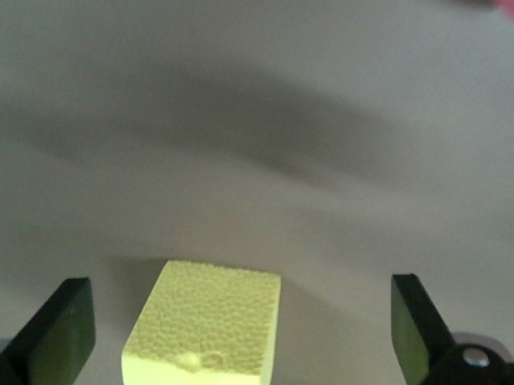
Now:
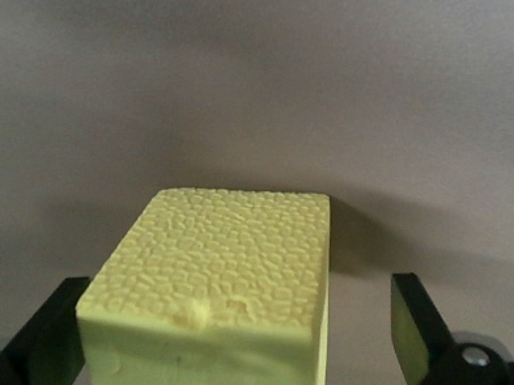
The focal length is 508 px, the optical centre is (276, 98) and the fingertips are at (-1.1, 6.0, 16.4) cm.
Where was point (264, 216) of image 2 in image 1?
[236, 290]
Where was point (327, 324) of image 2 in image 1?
[271, 366]
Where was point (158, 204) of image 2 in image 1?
[167, 275]
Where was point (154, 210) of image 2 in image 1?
[164, 279]
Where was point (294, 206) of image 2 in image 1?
[256, 283]
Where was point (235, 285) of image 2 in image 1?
[216, 344]
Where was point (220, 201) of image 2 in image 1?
[207, 275]
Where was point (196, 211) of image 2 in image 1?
[192, 283]
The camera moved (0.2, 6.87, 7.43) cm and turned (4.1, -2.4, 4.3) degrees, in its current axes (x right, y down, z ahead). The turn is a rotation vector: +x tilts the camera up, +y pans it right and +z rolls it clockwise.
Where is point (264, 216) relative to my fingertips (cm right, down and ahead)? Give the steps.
Same point in image 1: (236, 290)
Lens distortion: small
Without the rotation = (236, 290) rotated by (-4.1, 2.4, -4.3) degrees = (273, 334)
Parallax in y = 334 - 216 = 118 px
Pixels from centre = 334 - 98 = 236 px
Depth = (focal length · move down - pixels from centre · move ahead) / parallax = (508 · 6.87 - 236 · 7.43) / 118 = (3489.96 - 1753.48) / 118 = 1736.48 / 118 = 14.7 cm
Right of the camera = (x - centre x) · depth / focal length = (264 - 276) · 14.7 / 508 = -0.3 cm
Down from the camera = (y - centre y) · depth / focal length = (216 - 98) · 14.7 / 508 = 3.4 cm
Offset = (right, down, depth) - fingertips = (-0.3, 3.4, 14.7) - (-1.1, 6.0, 16.4) = (0.8, -2.6, -1.7) cm
Between the fingers? no
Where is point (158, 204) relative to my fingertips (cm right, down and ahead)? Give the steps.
Same point in image 1: (167, 275)
Lens distortion: small
Without the rotation = (167, 275) rotated by (-4.1, 2.4, -4.3) degrees = (201, 322)
Parallax in y = 322 - 204 = 118 px
Pixels from centre = 322 - 98 = 224 px
Depth = (focal length · move down - pixels from centre · move ahead) / parallax = (508 · 6.87 - 224 · 7.43) / 118 = (3489.96 - 1664.32) / 118 = 1825.64 / 118 = 15.5 cm
Right of the camera = (x - centre x) · depth / focal length = (158 - 276) · 15.5 / 508 = -3.6 cm
Down from the camera = (y - centre y) · depth / focal length = (204 - 98) · 15.5 / 508 = 3.2 cm
Offset = (right, down, depth) - fingertips = (-3.6, 3.2, 15.5) - (-1.1, 6.0, 16.4) = (-2.5, -2.8, -0.9) cm
Between the fingers? no
